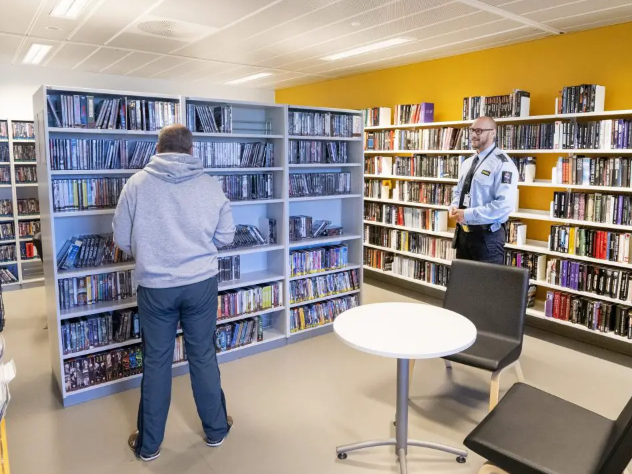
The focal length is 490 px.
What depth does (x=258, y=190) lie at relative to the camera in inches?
158

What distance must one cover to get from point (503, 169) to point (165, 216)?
2536 mm

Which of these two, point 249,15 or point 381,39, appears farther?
point 381,39

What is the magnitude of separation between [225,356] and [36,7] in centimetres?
318

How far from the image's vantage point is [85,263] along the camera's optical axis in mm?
3309

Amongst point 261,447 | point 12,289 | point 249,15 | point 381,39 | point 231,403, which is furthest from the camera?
point 12,289

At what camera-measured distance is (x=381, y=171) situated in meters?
6.35

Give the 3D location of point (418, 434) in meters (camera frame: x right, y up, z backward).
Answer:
(0.60, -1.15, -2.85)

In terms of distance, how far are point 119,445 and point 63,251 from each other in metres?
1.32

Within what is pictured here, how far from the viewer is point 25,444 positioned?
2.77 metres

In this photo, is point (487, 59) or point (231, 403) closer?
point (231, 403)

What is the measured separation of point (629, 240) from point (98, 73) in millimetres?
7033

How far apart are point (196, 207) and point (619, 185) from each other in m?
3.48

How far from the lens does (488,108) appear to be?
16.2 ft

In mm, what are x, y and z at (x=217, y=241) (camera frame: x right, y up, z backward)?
(-543, -25, -2678)

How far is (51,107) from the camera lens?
3.06m

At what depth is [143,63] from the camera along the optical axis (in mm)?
6360

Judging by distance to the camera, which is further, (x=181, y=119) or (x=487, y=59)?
(x=487, y=59)

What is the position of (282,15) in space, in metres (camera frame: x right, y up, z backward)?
(-0.28, 1.85, -4.05)

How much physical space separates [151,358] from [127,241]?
24.7 inches

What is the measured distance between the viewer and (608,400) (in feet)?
10.8

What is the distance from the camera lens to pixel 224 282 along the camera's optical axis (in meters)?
3.88

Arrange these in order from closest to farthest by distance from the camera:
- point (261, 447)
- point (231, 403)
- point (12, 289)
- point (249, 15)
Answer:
point (261, 447), point (231, 403), point (249, 15), point (12, 289)
